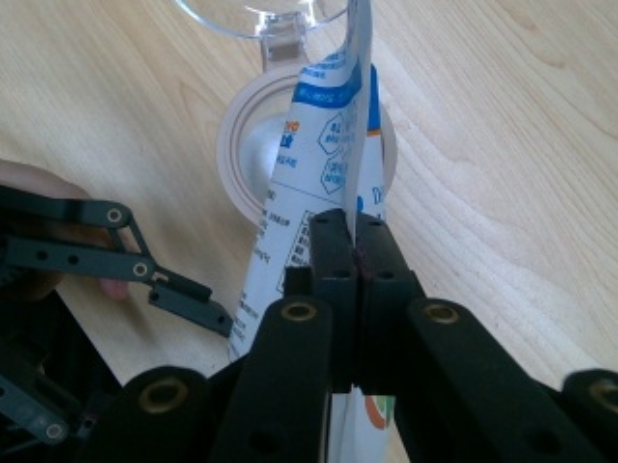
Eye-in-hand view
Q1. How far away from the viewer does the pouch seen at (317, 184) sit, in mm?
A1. The pouch seen at (317, 184) sits about 139 mm away.

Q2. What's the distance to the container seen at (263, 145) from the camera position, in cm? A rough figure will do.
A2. 20 cm from the camera.

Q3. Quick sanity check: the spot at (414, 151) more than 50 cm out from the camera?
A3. no

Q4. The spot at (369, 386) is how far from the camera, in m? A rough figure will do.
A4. Roughly 0.08 m from the viewpoint.

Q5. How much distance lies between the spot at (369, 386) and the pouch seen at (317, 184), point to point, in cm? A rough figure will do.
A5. That's roughly 7 cm.

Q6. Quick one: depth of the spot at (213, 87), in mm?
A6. Somewhere near 277 mm.

